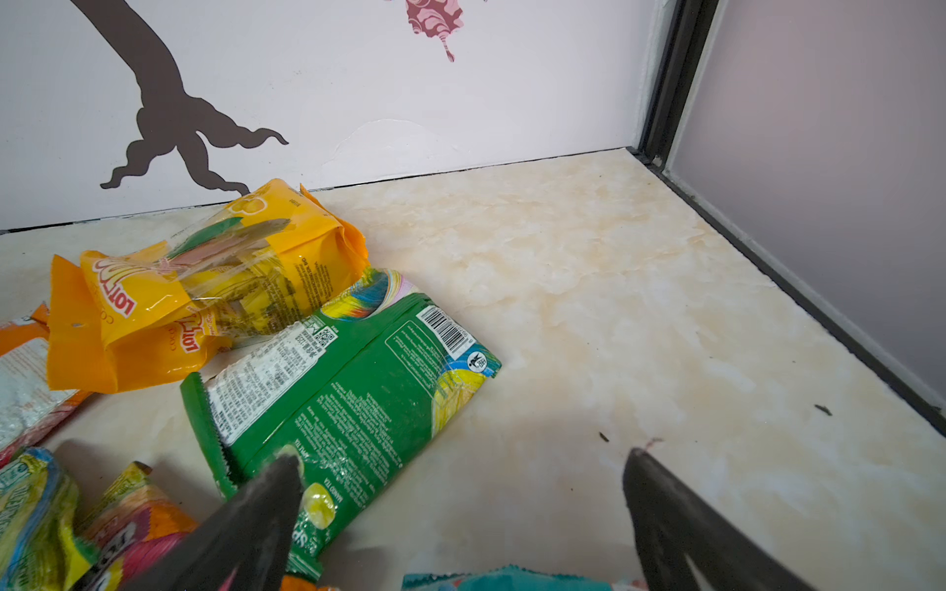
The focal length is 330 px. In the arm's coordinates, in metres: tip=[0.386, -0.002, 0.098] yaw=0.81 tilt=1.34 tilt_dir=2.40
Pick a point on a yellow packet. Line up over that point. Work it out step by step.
Yellow packet: at (149, 311)
Where the gripper would land: (474, 556)
Error right in the image ≈ -0.168 m
Error up in the image ≈ 0.090 m
Image right, in the arm's axes = (cos(yaw), sin(yaw)) = (cos(0.81), sin(0.81)) = (0.689, 0.724)
Image up, in the arm's axes = (-sin(yaw), cos(yaw)) = (-0.724, 0.689)
Move = error right × image right + error up × image up = -0.168 × (0.689, 0.724) + 0.090 × (-0.724, 0.689) = (-0.181, -0.060) m
Goal = tip + move = (0.386, -0.002) + (-0.181, -0.060) = (0.205, -0.062) m
Length of the move = √((-0.181)² + (-0.060)²) = 0.191 m
Lined up before the move (within 0.02 m)? 0.191 ≥ 0.02, so no
